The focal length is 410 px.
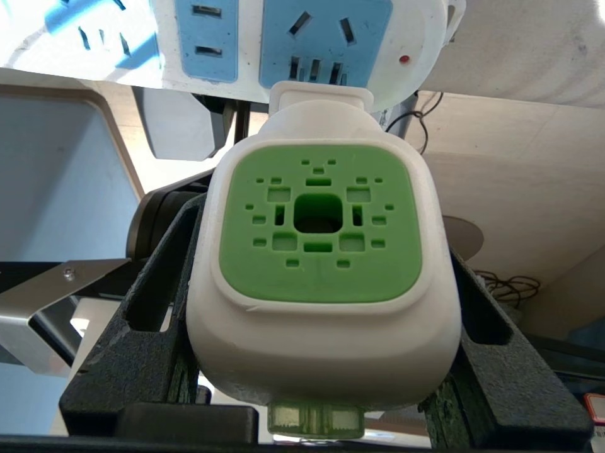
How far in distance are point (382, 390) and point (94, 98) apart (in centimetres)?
133.2

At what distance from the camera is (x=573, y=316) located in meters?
1.78

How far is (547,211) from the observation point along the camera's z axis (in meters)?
1.52

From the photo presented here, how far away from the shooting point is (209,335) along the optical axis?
74mm

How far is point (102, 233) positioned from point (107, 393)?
4.296 feet

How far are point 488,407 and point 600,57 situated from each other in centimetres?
14.2

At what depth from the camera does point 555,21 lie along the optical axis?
14.4 cm

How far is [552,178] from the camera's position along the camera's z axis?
4.506ft

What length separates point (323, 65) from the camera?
0.13 meters

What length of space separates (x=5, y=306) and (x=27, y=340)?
0.136ft

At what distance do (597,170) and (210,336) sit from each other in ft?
5.12

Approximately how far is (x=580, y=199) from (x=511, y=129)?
18.00 inches

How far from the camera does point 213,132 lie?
0.91m

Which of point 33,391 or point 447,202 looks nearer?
point 33,391

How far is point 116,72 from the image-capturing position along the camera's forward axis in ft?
0.48

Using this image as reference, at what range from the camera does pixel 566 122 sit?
1.17 m

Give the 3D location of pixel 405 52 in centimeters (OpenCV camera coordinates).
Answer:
(3.3, -5.6, 13.3)

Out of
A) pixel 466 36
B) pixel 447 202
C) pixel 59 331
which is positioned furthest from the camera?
pixel 447 202

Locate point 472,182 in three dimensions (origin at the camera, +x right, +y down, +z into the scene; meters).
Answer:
(0.569, -0.148, 1.426)

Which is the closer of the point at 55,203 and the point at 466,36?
the point at 466,36

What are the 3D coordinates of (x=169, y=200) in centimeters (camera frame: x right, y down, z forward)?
(-14.1, -2.8, 42.6)

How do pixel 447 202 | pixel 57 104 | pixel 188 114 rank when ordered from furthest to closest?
1. pixel 447 202
2. pixel 57 104
3. pixel 188 114

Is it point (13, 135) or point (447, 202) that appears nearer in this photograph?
point (13, 135)
